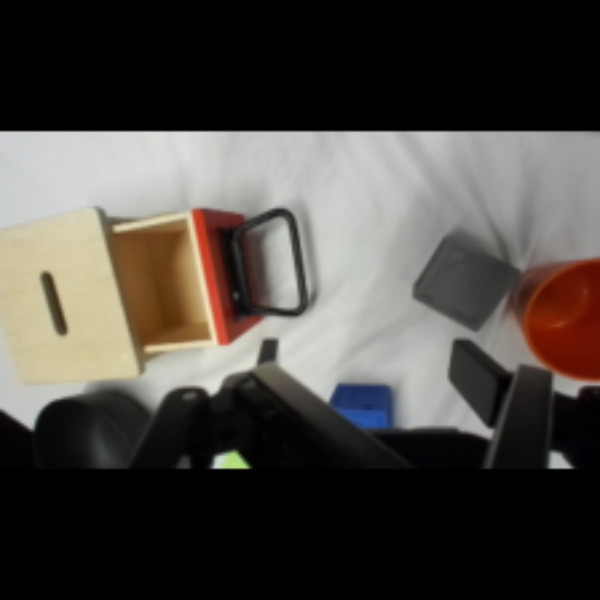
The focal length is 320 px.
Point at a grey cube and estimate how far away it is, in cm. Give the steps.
Position in the image: (462, 282)
Edges: (448, 314), (482, 253)
Span in pixels = √((482 - 448)² + (314 - 253)²) = 70 px
Actual span ≈ 5.5 cm
Depth = focal length × actual span / span in pixels = 320 × 5.5 / 70 = 25.1 cm
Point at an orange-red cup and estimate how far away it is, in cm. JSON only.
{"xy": [558, 306], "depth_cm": 28.2}
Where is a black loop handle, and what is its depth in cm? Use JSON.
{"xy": [279, 212], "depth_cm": 31.3}
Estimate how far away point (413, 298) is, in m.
0.306
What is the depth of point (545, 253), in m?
0.271
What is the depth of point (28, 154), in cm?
41.7
